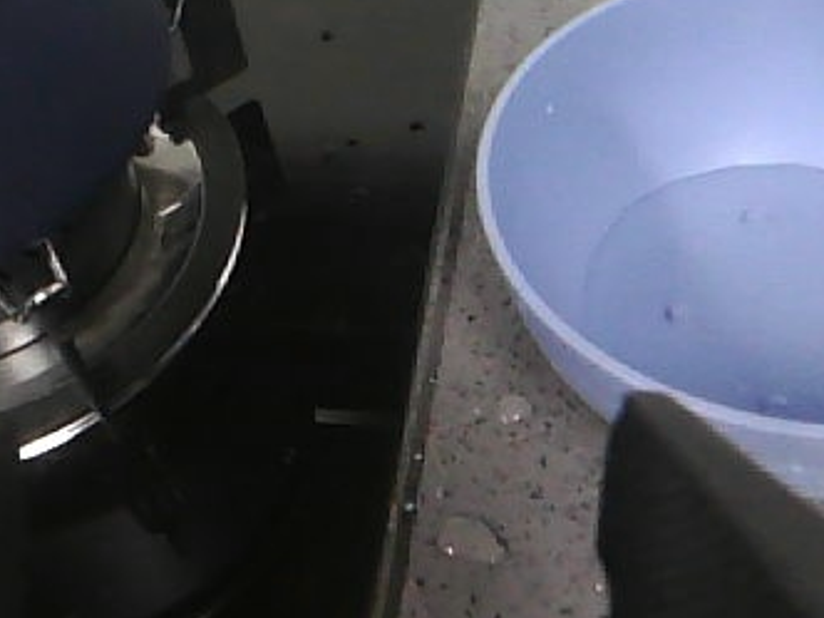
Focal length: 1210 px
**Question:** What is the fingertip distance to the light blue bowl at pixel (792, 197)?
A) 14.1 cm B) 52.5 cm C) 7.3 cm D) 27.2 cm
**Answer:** D

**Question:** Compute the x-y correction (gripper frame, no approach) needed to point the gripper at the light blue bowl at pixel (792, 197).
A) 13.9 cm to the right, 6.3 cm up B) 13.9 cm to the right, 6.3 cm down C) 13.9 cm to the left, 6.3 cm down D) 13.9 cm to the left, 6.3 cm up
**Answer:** B

